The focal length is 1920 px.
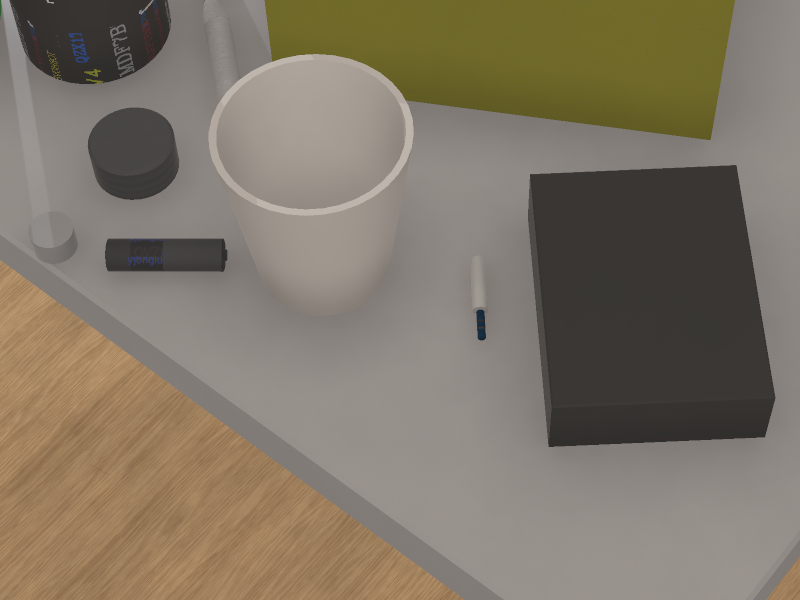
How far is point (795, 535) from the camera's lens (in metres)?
0.752

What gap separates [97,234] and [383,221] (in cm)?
14.7

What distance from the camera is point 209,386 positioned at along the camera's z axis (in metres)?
0.799

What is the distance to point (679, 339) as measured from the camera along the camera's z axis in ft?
2.509

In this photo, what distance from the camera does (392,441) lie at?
78.0cm

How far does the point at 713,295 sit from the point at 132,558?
0.892 metres

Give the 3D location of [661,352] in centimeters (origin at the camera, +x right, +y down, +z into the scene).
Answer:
(10.3, 2.1, 76.2)

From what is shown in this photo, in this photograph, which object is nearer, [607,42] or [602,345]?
[602,345]

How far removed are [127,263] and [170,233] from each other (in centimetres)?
2.9

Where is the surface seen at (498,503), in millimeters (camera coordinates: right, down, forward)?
(39, 81, 763)

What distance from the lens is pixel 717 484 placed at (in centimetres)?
76.5

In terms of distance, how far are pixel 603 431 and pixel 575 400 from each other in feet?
0.080

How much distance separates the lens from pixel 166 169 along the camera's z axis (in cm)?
84.4

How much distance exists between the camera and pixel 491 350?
803 millimetres

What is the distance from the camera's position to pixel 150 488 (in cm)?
160.6

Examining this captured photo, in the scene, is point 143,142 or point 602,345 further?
point 143,142
